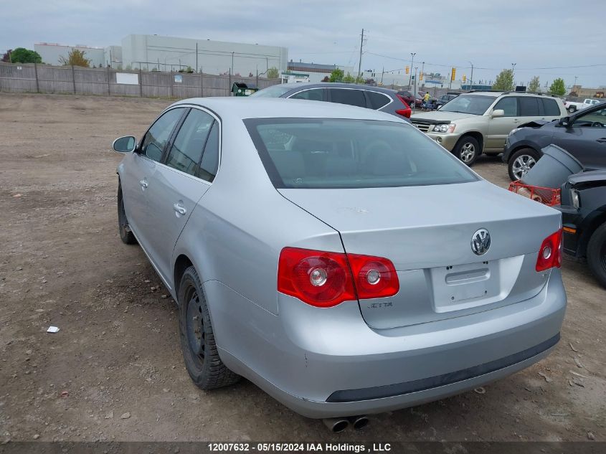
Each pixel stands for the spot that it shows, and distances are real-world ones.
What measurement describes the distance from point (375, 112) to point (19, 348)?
3047 mm

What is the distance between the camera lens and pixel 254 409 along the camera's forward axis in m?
2.90

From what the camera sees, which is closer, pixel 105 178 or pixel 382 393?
pixel 382 393

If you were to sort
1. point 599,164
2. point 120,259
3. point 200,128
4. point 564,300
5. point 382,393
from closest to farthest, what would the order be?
point 382,393, point 564,300, point 200,128, point 120,259, point 599,164

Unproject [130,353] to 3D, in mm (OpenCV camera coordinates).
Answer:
(-1169, 858, 3412)

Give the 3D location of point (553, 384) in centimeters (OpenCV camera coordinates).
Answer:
(164, 103, 330)

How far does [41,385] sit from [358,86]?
9.39m

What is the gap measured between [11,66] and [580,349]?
140 feet

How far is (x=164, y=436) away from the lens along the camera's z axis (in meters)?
2.64

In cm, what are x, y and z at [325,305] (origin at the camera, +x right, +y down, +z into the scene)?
(9, 32, 207)

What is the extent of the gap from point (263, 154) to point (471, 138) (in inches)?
401

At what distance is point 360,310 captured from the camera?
6.90 feet

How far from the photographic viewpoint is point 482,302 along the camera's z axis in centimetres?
236

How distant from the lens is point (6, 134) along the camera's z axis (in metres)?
14.7

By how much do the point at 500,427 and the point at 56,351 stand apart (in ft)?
9.35

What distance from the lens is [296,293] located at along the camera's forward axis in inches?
82.2

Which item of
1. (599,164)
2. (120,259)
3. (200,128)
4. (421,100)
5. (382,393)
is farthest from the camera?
(421,100)

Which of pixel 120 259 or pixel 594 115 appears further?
pixel 594 115

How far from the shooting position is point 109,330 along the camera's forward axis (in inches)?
146

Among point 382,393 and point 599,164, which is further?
point 599,164

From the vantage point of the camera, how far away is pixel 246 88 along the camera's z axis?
22078 millimetres

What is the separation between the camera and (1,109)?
24.0m

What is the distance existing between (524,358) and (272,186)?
1.54 metres
